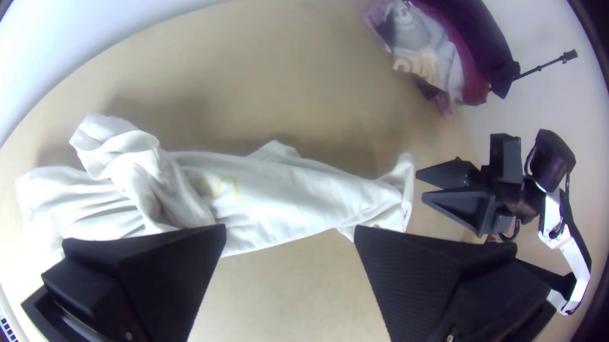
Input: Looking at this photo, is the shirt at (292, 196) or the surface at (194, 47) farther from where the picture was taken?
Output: The surface at (194, 47).
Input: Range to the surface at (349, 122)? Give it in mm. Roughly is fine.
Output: 314 millimeters.
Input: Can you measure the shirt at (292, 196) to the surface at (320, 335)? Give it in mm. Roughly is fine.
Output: 217 millimeters.
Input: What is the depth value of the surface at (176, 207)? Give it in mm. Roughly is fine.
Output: 178 millimeters.
